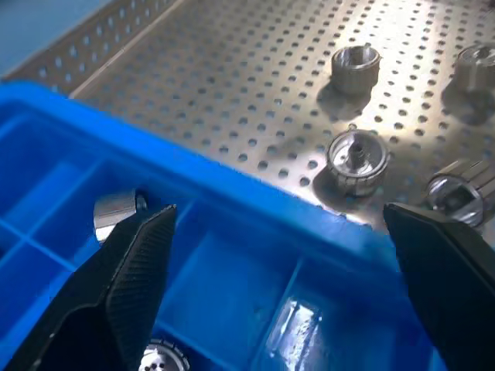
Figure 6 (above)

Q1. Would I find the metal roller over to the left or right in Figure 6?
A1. right

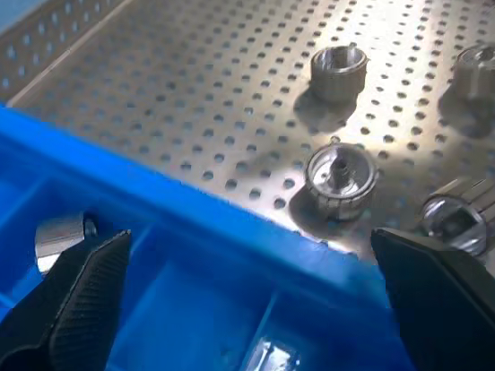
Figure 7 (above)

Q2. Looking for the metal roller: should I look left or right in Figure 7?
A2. right

